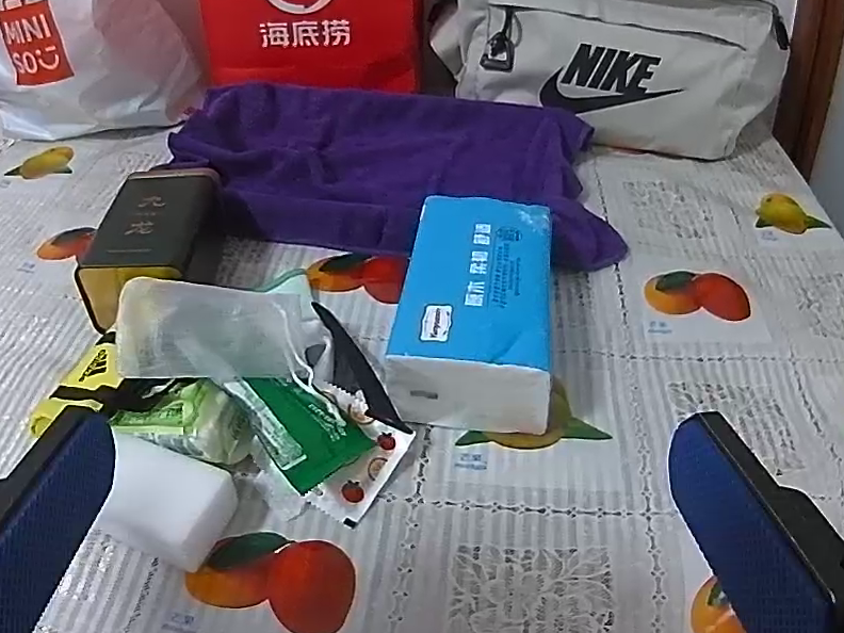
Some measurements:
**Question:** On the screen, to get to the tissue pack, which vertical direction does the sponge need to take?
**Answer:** up

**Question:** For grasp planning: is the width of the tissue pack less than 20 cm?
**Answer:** yep

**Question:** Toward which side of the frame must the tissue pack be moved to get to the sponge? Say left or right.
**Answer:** left

